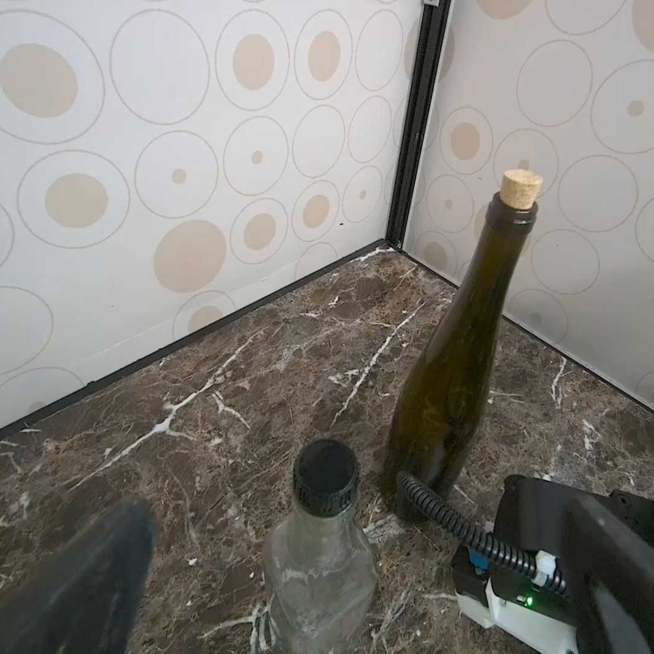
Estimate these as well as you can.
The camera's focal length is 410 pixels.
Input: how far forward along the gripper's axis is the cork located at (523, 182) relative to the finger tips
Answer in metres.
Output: About 0.17 m along the axis.
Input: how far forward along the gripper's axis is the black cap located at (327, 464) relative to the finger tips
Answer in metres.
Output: About 0.06 m along the axis.
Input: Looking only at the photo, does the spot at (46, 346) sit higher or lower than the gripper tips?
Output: The spot at (46, 346) is higher in the photo.
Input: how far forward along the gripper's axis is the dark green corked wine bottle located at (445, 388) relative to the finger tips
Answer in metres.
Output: About 0.19 m along the axis.
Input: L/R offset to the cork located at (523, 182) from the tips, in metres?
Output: Looks like 0.10 m to the right.
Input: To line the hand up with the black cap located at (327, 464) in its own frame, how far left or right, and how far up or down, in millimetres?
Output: The in-plane displacement from the gripper axis to the black cap located at (327, 464) amounts to 11 mm to the left and 55 mm down.
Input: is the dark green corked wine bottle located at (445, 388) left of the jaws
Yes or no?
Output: no
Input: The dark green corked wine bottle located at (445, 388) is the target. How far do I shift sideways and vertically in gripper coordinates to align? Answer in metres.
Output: Go 0.07 m to the right and 0.12 m down.
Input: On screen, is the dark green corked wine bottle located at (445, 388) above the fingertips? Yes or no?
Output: Yes.
